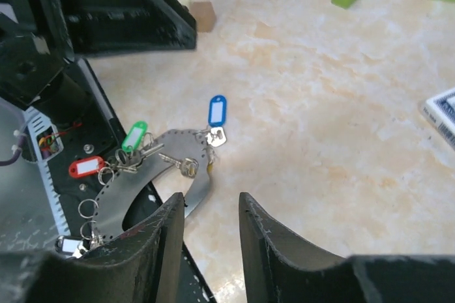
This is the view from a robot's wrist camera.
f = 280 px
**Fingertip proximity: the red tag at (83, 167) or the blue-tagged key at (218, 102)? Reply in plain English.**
The fingertips lie closer to one of the red tag at (83, 167) and the blue-tagged key at (218, 102): the blue-tagged key.

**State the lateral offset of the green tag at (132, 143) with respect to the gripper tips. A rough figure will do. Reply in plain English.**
Seen from the wrist camera, the green tag at (132, 143) is offset from the fingertips by 11 centimeters left.

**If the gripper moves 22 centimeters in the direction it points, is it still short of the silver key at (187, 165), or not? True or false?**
false

